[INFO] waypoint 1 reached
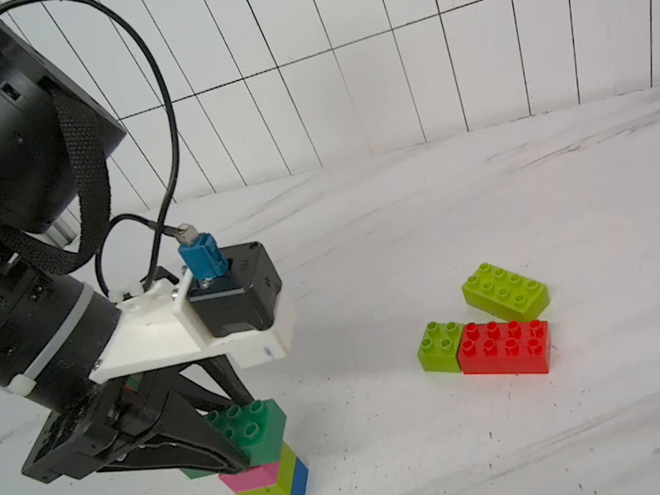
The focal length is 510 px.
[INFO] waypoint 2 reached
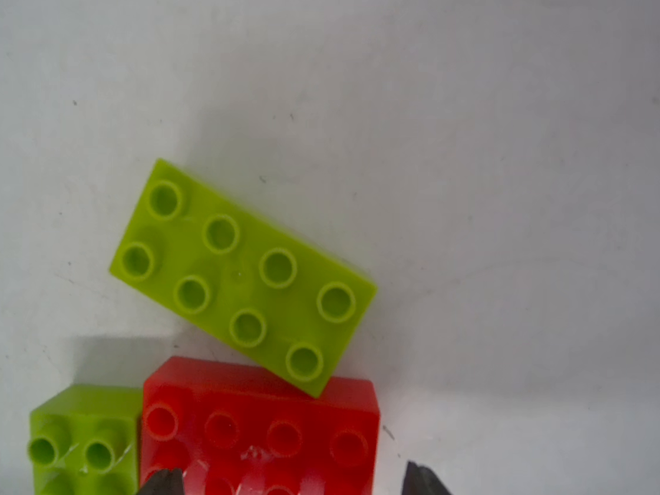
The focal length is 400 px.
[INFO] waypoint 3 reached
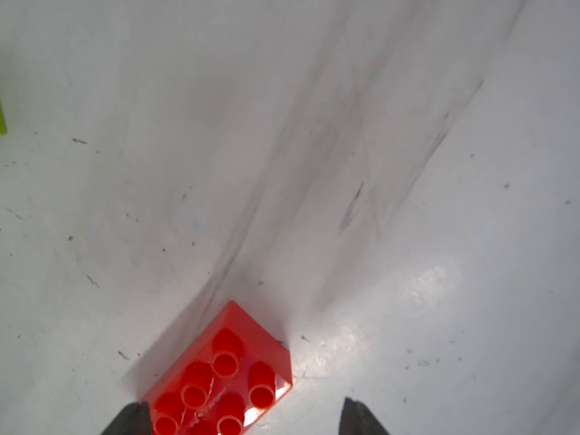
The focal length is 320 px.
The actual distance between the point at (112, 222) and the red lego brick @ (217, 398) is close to 7.4 cm.
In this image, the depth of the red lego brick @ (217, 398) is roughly 11.1 cm.
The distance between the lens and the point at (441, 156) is 12.1 cm.
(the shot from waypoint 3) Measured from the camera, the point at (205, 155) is 11.6 cm away.
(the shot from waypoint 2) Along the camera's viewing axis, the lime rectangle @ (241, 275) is 10.1 cm out.
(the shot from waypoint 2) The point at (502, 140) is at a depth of 11.9 cm.
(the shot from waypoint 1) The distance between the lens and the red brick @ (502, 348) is 35.2 cm.
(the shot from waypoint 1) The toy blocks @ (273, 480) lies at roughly 32.4 cm from the camera.
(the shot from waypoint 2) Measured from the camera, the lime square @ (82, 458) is 9.9 cm away.
